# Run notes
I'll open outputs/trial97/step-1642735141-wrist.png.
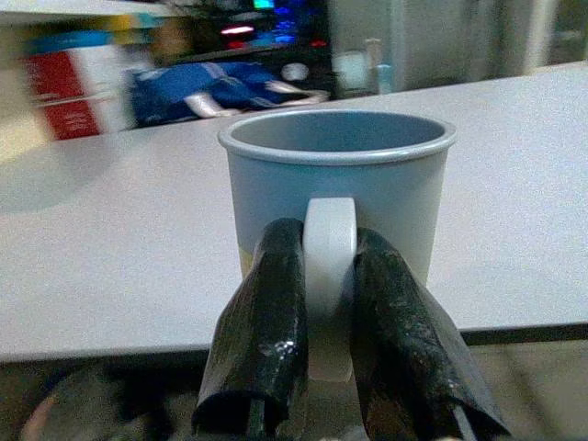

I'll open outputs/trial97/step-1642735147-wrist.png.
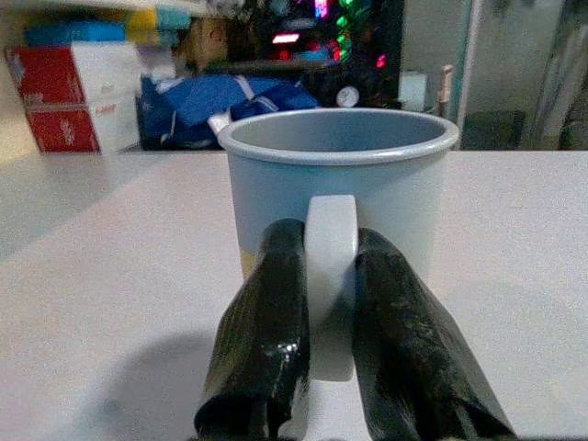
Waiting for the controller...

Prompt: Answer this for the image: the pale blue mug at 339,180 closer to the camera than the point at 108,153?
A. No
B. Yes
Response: B.

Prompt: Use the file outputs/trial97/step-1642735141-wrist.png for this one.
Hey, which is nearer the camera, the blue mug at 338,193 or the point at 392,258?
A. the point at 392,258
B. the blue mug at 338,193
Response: A.

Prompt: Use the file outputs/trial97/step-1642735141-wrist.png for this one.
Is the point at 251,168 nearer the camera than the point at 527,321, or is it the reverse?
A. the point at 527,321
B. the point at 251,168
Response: B.

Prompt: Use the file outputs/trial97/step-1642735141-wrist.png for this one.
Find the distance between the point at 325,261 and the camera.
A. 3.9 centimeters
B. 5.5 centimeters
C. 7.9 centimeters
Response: C.

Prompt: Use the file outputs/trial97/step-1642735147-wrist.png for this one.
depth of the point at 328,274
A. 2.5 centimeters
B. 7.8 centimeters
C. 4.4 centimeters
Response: B.

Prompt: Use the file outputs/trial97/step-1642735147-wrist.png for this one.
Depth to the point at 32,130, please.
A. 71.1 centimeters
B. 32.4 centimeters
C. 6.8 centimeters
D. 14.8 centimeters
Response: A.

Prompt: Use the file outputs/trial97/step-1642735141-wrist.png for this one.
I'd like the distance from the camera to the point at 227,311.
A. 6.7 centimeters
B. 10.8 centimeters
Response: A.

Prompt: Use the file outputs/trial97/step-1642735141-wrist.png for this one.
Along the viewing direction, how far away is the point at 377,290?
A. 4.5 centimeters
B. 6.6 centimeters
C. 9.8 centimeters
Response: B.

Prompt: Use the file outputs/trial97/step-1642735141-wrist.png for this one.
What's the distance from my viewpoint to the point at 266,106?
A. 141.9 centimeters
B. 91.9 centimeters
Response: B.

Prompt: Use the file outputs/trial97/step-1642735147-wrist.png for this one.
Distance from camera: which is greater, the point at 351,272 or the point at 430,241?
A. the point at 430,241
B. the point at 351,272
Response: A.

